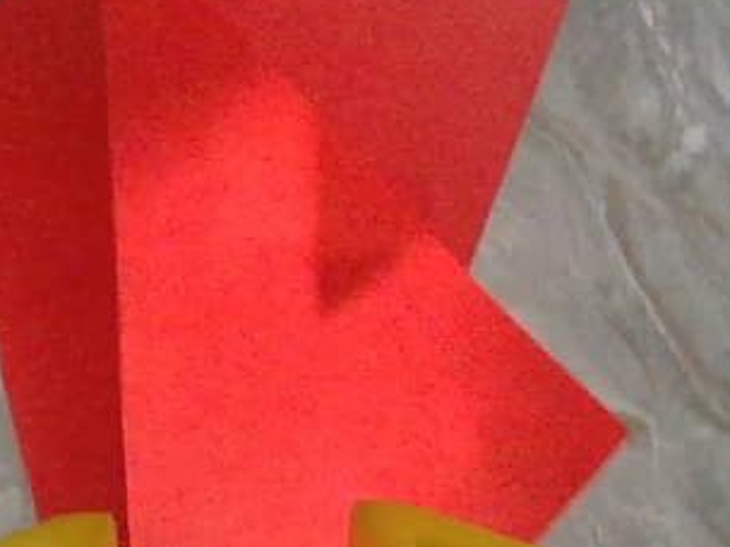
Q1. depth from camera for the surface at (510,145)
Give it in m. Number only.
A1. 0.183

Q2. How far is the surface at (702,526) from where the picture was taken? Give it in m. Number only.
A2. 0.178

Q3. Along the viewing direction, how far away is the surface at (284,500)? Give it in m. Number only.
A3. 0.124

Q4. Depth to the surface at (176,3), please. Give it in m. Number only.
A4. 0.112

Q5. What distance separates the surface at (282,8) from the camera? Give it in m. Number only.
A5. 0.127

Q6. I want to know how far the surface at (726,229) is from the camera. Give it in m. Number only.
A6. 0.207

